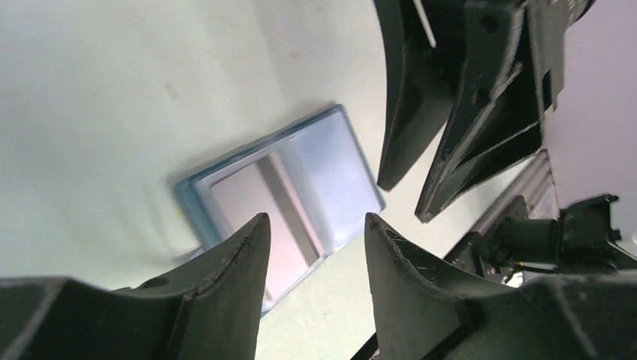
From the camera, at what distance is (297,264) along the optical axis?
22.7cm

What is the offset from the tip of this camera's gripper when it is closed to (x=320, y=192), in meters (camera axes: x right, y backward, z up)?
(0.002, -0.098, 0.009)

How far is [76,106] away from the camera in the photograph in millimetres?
162

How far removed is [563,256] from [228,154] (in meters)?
0.424

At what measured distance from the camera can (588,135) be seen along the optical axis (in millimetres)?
617

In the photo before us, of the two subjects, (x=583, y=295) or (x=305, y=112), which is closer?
(x=583, y=295)

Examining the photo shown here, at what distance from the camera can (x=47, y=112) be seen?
155mm

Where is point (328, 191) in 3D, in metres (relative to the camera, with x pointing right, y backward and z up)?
(0.007, -0.253, -0.008)

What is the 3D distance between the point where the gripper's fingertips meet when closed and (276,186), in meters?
0.079

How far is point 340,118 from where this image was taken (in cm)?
27.1

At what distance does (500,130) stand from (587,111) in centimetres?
60.4

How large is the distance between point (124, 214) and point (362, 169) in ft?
0.592

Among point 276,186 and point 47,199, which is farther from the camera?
point 276,186

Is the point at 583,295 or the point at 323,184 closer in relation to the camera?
the point at 583,295

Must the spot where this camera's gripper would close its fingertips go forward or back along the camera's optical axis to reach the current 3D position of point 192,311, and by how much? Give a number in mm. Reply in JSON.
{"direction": "back", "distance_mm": 92}

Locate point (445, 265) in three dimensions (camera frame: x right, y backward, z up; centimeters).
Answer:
(3.4, -8.7, -2.3)

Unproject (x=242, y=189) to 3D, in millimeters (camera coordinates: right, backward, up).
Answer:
(-50, -206, -5)

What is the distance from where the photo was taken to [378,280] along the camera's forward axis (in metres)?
0.110

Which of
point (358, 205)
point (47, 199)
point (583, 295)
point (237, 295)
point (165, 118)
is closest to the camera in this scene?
point (583, 295)

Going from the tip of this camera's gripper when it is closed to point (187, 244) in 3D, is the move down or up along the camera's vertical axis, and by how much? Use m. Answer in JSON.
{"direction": "down", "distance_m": 0.020}

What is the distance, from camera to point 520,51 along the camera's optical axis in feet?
0.460

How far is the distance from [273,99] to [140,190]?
11.3 centimetres

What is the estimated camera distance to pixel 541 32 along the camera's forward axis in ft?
0.442

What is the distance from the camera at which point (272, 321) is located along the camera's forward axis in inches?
8.77

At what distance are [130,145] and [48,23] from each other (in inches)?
2.69

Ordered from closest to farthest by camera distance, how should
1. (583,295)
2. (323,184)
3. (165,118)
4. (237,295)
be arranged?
(583,295) → (237,295) → (165,118) → (323,184)
